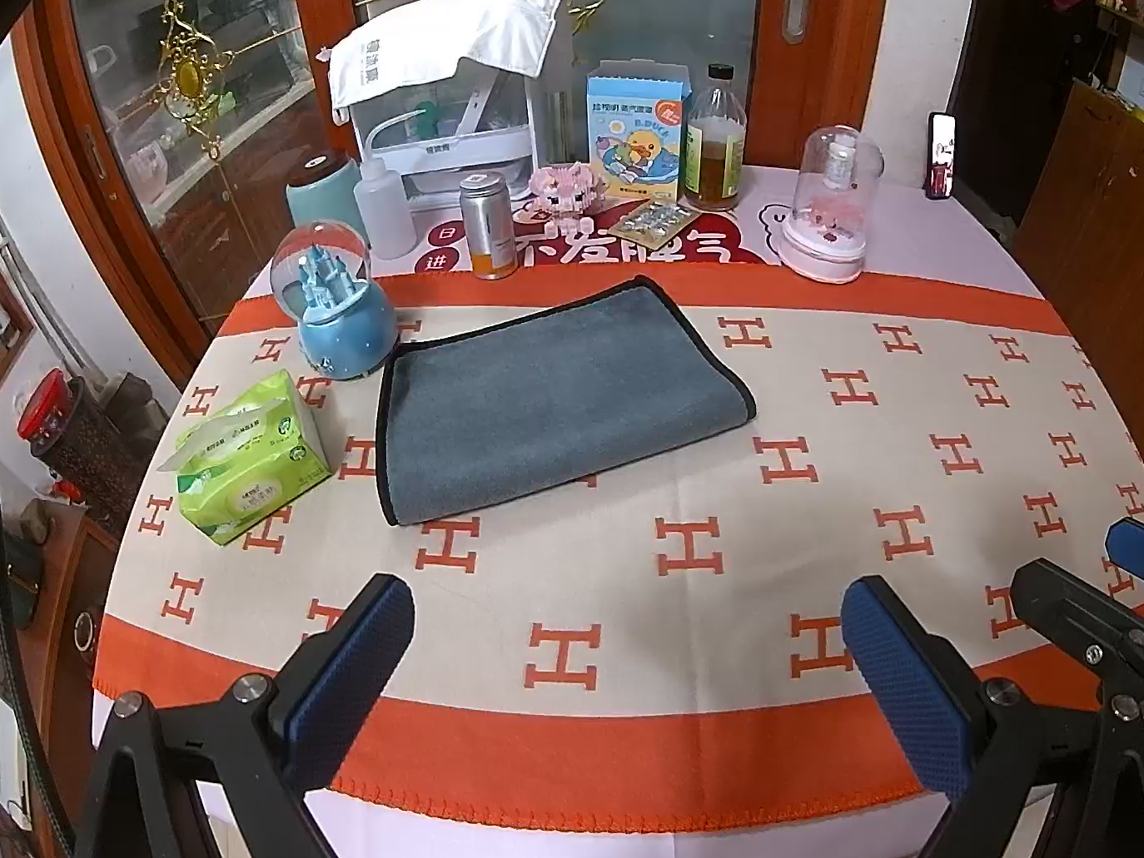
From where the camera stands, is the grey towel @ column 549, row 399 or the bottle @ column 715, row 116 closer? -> grey towel
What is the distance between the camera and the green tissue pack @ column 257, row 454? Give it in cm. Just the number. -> 32.9
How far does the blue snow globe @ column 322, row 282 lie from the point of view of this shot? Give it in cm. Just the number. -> 39.1
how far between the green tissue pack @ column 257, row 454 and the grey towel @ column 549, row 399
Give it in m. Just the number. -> 0.248
